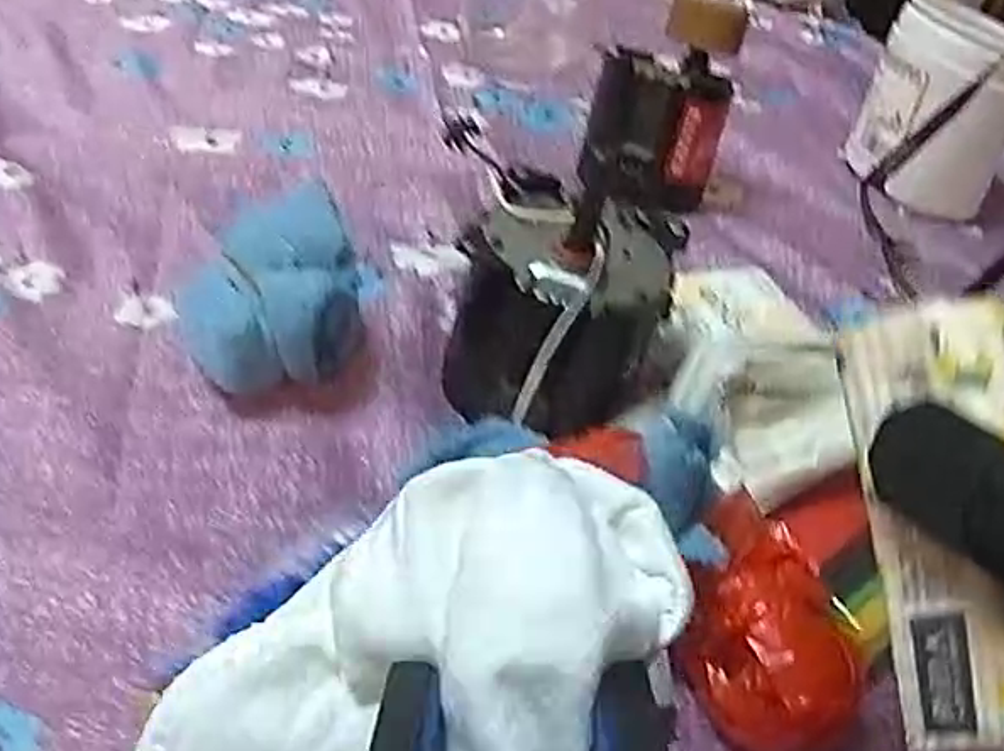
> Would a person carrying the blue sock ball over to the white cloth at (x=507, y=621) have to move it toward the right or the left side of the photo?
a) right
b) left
a
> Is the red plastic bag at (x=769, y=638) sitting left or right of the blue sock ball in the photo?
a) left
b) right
b
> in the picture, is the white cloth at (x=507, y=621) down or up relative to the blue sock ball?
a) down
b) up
a
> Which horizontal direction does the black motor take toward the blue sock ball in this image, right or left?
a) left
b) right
a
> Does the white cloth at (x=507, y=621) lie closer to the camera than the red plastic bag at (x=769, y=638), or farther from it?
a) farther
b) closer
b
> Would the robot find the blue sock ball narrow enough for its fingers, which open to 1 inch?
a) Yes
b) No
b
